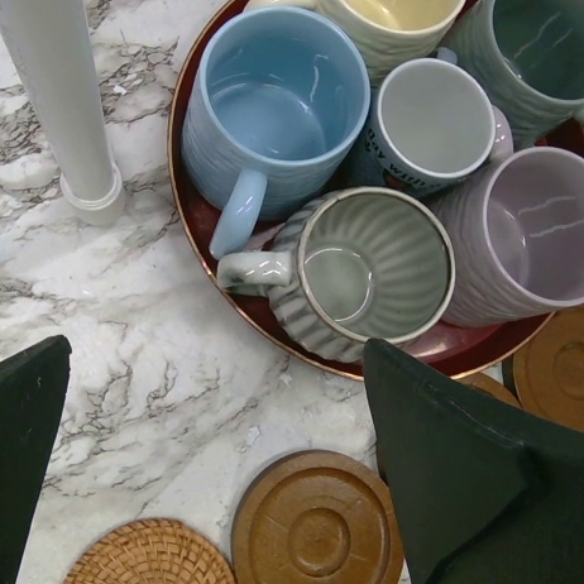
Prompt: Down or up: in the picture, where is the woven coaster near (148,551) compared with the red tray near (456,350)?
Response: Down

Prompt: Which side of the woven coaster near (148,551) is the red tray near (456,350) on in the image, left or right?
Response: Right

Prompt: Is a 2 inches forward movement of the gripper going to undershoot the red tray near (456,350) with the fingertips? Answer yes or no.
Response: Yes

